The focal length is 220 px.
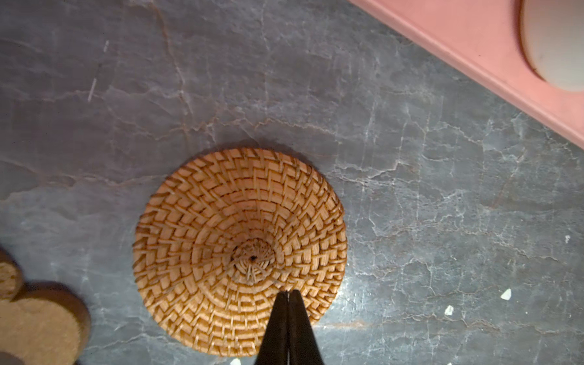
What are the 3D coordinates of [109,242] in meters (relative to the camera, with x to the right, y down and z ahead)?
(-0.087, 0.027, 0.104)

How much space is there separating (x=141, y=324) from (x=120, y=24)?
0.438 ft

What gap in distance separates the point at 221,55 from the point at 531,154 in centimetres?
19.7

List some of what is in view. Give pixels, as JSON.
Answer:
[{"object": "paw-print coaster", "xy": [23, 321]}]

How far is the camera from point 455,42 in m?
0.116

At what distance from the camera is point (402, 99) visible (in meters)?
0.120

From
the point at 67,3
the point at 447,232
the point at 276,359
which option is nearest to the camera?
the point at 276,359

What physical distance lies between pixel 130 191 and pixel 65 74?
5.1cm

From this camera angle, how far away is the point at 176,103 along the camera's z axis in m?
0.099

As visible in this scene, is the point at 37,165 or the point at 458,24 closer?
the point at 37,165

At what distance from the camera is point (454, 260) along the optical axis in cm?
14.7

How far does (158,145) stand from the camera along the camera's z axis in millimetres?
101

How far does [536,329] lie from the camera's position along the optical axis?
0.575 ft

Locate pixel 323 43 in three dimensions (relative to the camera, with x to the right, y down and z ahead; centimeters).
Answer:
(1.6, -6.4, 10.7)

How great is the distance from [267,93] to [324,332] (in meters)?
0.134

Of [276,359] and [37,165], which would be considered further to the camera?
[37,165]

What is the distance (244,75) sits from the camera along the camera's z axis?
102 mm

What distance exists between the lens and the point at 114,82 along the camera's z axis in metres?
0.093
